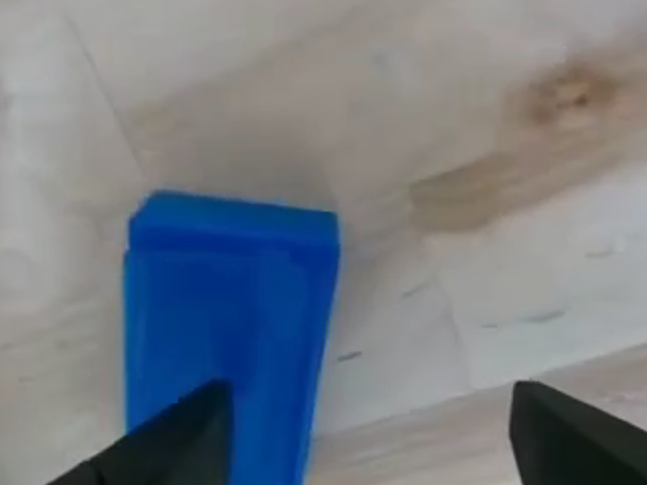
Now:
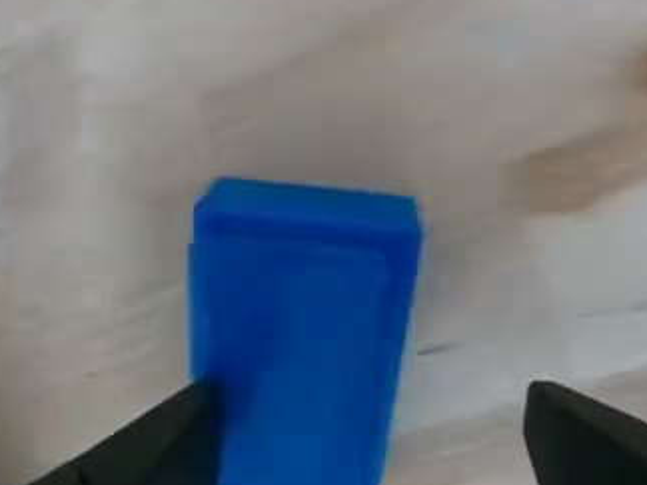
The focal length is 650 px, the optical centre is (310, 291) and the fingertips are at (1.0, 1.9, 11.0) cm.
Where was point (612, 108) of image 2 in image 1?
[503, 137]
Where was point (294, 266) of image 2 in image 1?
[226, 276]
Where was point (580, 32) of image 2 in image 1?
[473, 67]
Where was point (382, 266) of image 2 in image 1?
[306, 277]
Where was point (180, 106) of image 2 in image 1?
[104, 124]
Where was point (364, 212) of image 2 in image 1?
[291, 226]
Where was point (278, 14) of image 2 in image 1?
[198, 42]
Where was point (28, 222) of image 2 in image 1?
out of view
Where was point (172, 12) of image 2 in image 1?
[98, 38]
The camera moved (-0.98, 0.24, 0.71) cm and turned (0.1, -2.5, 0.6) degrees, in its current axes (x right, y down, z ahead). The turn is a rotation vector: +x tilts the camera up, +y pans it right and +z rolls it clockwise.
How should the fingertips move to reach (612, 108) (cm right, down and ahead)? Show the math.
Same point in image 1: (503, 137)
Lens distortion: small
Corrected for the turn = (503, 137) rotated by (-0.1, 2.5, -0.6) degrees = (533, 134)
Parallax in x = 533 − 612 = -79 px
Pixels from centre = 533 − 310 = 223 px
Depth = (focal length × move right − pixels from centre × move ahead) ÷ parallax = (650 × (-0.98) − 223 × 0.71) ÷ (-79) = (-637 − 158.33) ÷ (-79) = -795.33 ÷ (-79) = 10.1 cm
Right of the camera = (x − centre x) × depth ÷ focal length = (612 − 310) × 10.1 ÷ 650 = 4.7 cm
Down from the camera = (y − centre y) × depth ÷ focal length = (108 − 291) × 10.1 ÷ 650 = -2.8 cm
From the fingertips = (right, down, depth) − fingertips = (4.7, -2.8, 10.1) − (1.0, 1.9, 11.0) = (3.7, -4.7, -0.9) cm
Between the fingers? no
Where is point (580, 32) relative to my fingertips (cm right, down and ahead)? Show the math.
Same point in image 1: (473, 67)
Lens distortion: small
Corrected for the turn = (473, 67) rotated by (-0.1, 2.5, -0.6) degrees = (501, 64)
Parallax in x = 501 − 580 = -79 px
Pixels from centre = 501 − 310 = 191 px
Depth = (focal length × move right − pixels from centre × move ahead) ÷ parallax = (650 × (-0.98) − 191 × 0.71) ÷ (-79) = (-637 − 135.61) ÷ (-79) = -772.61 ÷ (-79) = 9.8 cm
Right of the camera = (x − centre x) × depth ÷ focal length = (580 − 310) × 9.8 ÷ 650 = 4.1 cm
Down from the camera = (y − centre y) × depth ÷ focal length = (32 − 291) × 9.8 ÷ 650 = -3.9 cm
From the fingertips = (right, down, depth) − fingertips = (4.1, -3.9, 9.8) − (1.0, 1.9, 11.0) = (3.1, -5.8, -1.2) cm
Between the fingers? no
